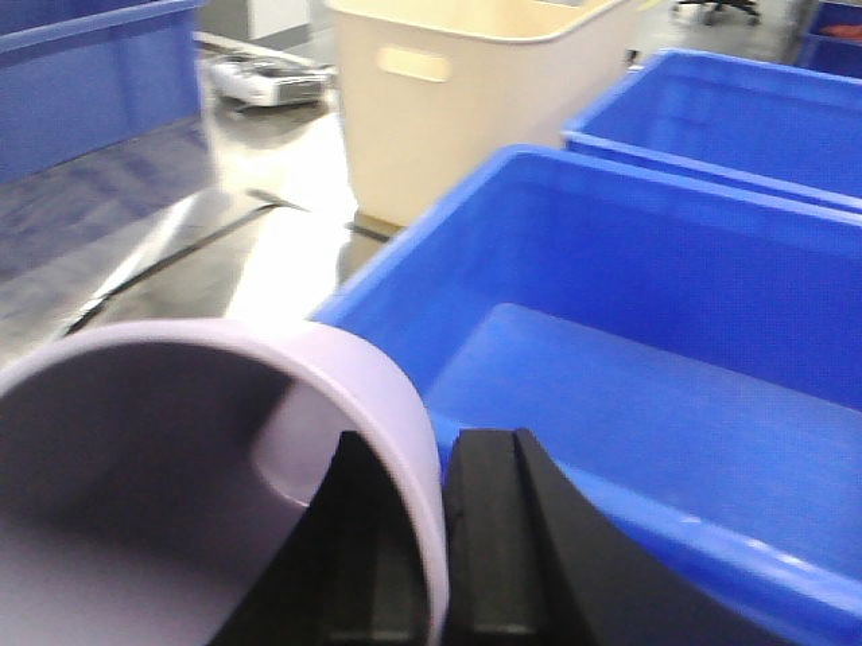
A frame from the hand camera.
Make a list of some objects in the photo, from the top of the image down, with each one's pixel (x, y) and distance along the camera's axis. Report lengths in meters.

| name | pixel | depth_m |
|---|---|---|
| blue plastic bin | [78, 77] | 0.852 |
| gray metal device | [255, 81] | 1.009 |
| beige plastic bin | [430, 88] | 0.626 |
| blue plastic bin | [789, 132] | 0.739 |
| blue plastic bin | [687, 351] | 0.562 |

